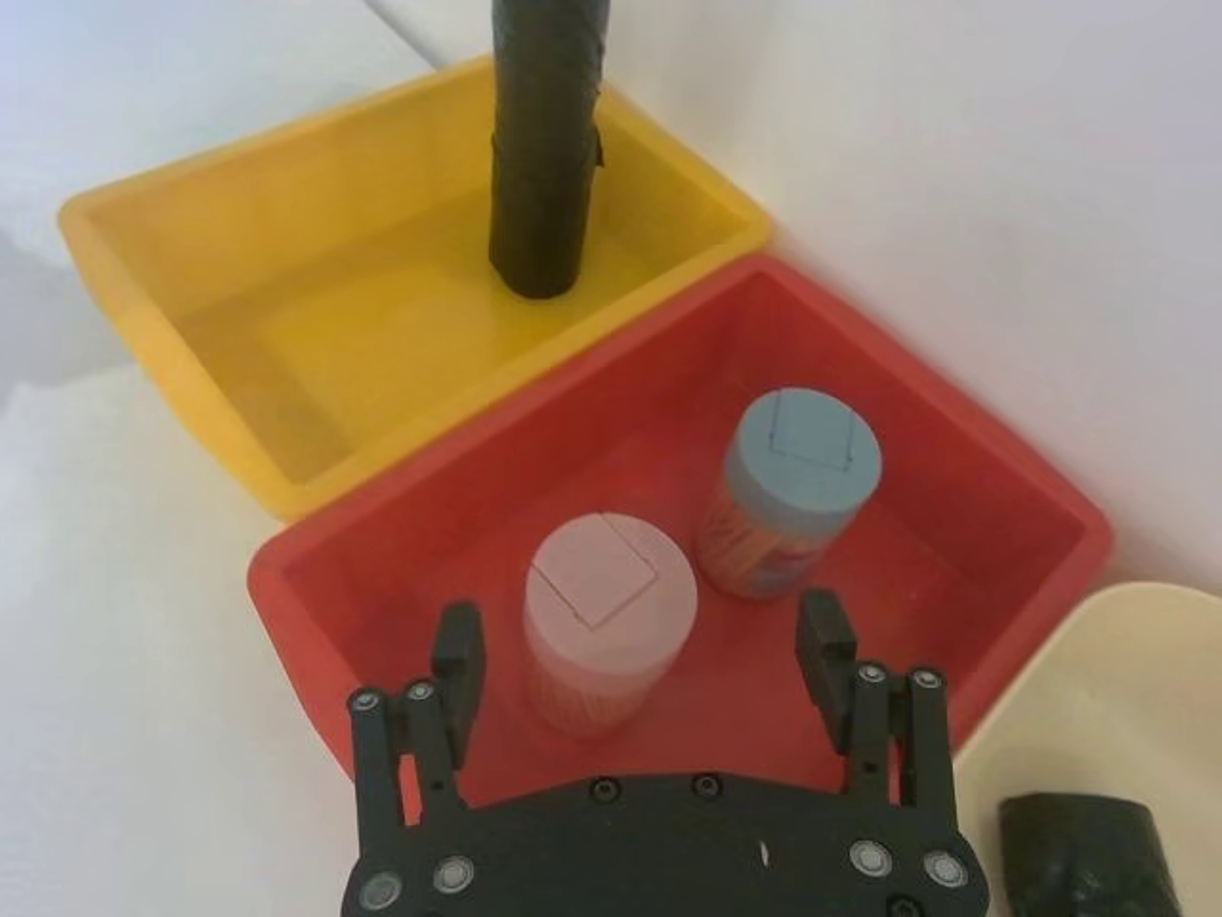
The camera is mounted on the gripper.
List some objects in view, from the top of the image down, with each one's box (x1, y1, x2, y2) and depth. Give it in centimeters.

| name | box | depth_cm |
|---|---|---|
| black cylindrical object | [489, 0, 609, 298] | 30.0 |
| yellow plastic bin | [61, 59, 771, 518] | 35.7 |
| red plastic bin | [250, 256, 1111, 804] | 30.5 |
| beige plastic bin | [957, 585, 1222, 917] | 28.0 |

